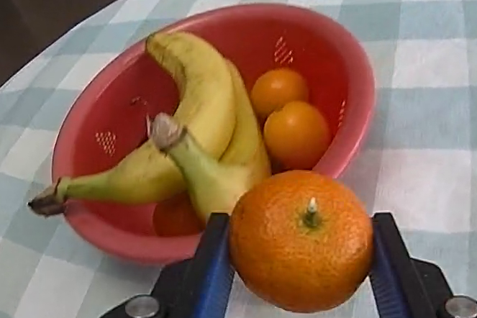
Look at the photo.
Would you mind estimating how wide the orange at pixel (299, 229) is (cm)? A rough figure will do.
About 4 cm.
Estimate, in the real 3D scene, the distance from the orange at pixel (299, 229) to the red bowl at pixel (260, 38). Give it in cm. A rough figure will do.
roughly 22 cm
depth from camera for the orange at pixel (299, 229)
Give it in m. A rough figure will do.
I'd estimate 0.10 m.
